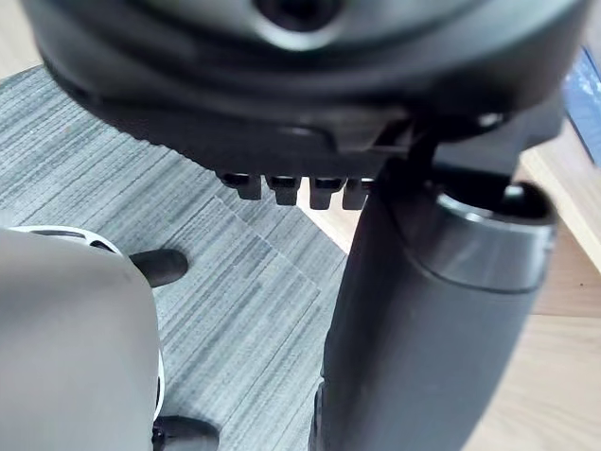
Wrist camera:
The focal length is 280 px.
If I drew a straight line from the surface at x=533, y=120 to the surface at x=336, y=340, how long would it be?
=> 2.4 in
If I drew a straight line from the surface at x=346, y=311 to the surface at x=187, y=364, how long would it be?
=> 23.0 in
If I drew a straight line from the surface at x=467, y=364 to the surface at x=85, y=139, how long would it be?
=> 27.0 in
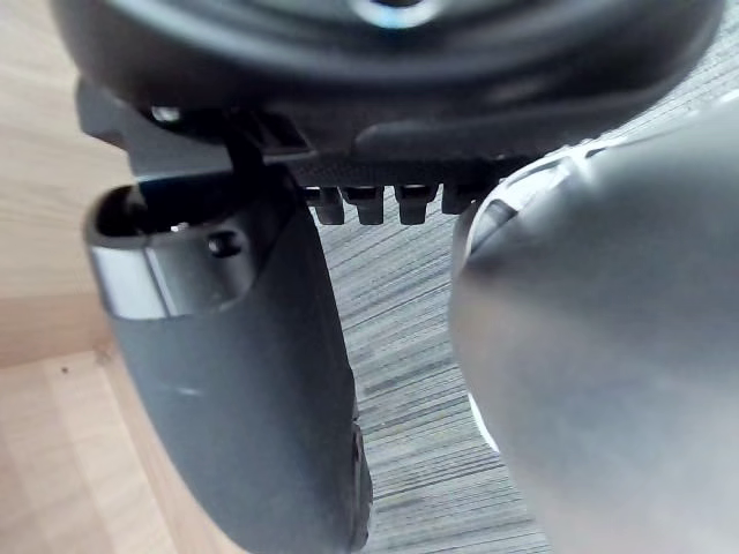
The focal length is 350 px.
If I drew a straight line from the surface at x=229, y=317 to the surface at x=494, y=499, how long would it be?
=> 27.9 in
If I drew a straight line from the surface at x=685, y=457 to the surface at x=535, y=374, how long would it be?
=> 1.7 in
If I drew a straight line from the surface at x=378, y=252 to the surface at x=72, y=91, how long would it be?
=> 17.6 in
